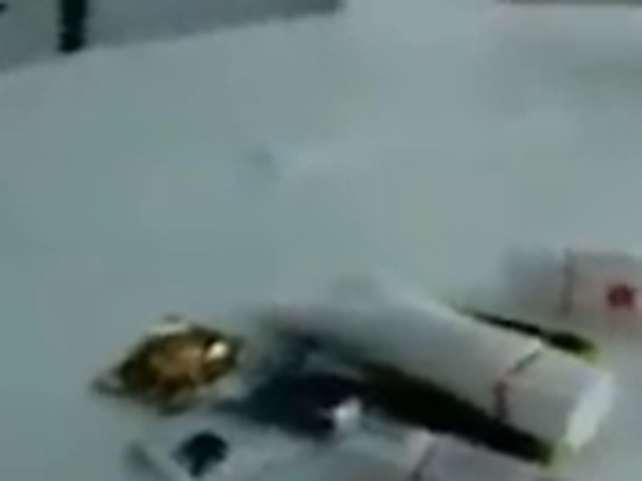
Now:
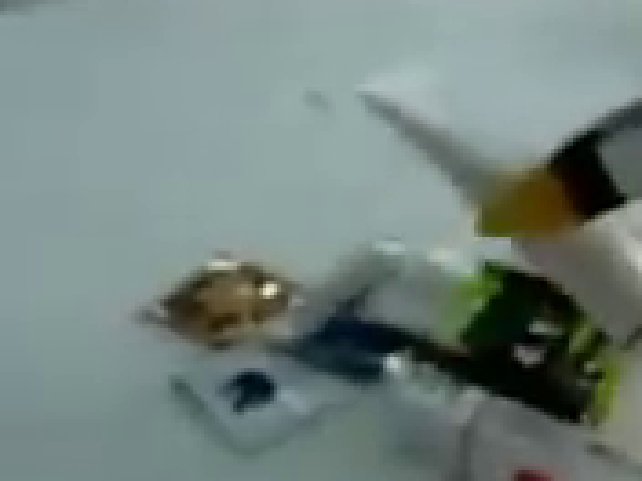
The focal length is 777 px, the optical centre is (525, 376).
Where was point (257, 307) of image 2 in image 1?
[206, 369]
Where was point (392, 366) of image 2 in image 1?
[341, 417]
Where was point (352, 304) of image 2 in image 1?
[298, 358]
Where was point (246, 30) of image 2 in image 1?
[185, 91]
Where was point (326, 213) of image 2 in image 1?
[270, 269]
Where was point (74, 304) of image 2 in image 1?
[31, 378]
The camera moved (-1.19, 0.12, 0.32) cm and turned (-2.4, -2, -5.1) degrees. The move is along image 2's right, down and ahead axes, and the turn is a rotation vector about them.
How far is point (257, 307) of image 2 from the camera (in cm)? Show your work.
In image 1: (206, 369)
Lens distortion: too large to triangulate
Estimated depth ≈ 36.1 cm
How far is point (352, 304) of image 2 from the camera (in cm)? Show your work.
In image 1: (298, 358)
Lens distortion: too large to triangulate
Estimated depth ≈ 37.4 cm
